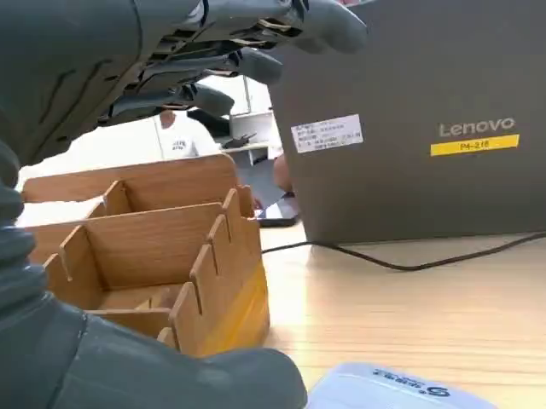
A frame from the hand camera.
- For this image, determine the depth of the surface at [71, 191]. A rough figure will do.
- 11 inches.
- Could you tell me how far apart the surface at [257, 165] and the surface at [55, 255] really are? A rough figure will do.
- 105 inches.
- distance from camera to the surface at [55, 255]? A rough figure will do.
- 8 inches.
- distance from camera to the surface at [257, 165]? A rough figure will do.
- 113 inches.
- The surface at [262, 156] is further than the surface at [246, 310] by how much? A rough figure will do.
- 101 inches.
